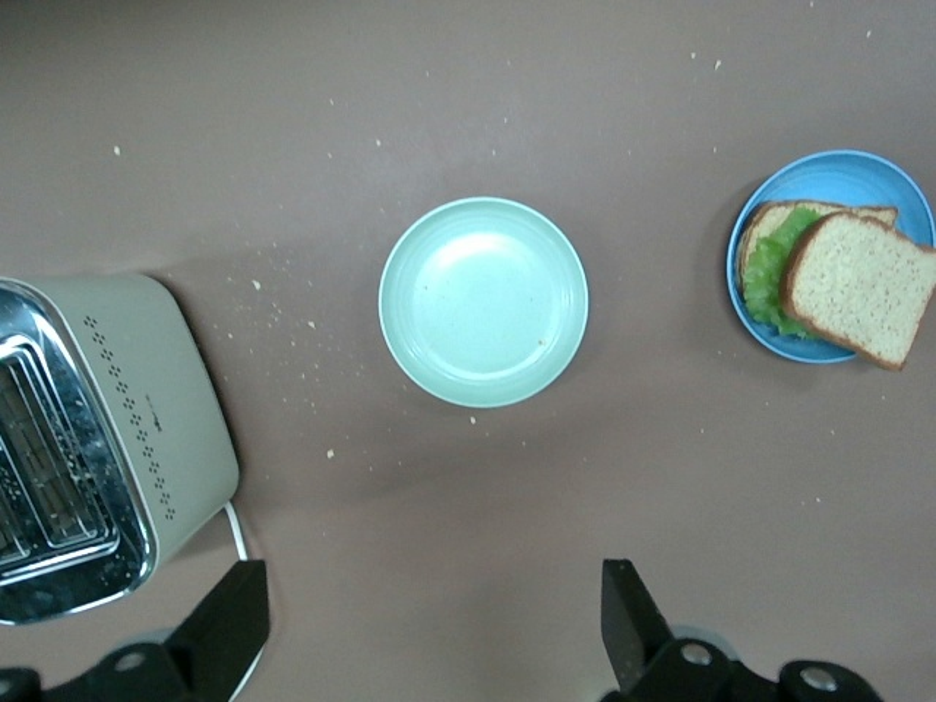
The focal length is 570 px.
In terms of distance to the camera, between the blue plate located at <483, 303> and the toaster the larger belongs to the blue plate.
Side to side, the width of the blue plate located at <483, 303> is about 19.8 cm.
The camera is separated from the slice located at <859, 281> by 49.2 cm.
